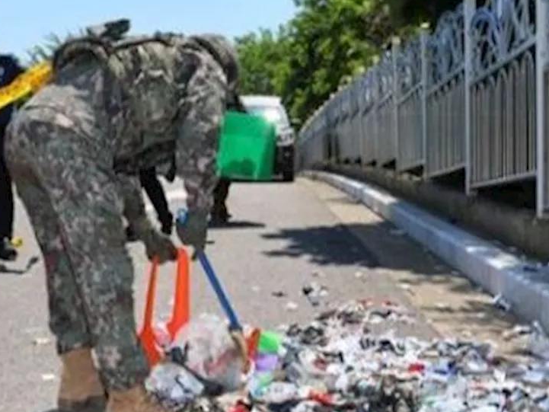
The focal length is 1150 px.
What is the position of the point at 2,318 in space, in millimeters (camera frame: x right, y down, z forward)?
(-1629, 675, 6873)

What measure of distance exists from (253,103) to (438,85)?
39.3 ft

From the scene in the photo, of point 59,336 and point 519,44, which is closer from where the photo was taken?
point 59,336

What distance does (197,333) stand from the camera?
4913 mm

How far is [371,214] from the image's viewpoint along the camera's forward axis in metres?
14.3

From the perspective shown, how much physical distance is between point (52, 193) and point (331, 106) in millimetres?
22141

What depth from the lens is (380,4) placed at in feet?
62.5

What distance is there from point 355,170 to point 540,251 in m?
12.6

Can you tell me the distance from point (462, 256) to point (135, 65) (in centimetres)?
473

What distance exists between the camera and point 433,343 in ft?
19.7

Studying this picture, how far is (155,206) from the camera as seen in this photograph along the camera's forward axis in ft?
34.4

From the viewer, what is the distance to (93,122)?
4314 millimetres

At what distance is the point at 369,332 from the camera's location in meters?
6.33

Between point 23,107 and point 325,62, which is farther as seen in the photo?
point 325,62

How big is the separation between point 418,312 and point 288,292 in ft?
3.78

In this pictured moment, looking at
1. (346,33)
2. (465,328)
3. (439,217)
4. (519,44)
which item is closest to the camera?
(465,328)

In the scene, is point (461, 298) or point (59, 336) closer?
point (59, 336)

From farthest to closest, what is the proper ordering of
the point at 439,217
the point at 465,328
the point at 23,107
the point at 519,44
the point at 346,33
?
the point at 346,33, the point at 439,217, the point at 519,44, the point at 465,328, the point at 23,107

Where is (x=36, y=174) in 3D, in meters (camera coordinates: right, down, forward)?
(-0.89, -0.12, 4.30)

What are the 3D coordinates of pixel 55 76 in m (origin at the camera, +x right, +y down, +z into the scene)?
(-0.86, -0.51, 4.51)

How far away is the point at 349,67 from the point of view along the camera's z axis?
1358 inches

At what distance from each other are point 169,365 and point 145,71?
129 centimetres

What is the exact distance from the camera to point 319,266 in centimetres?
911
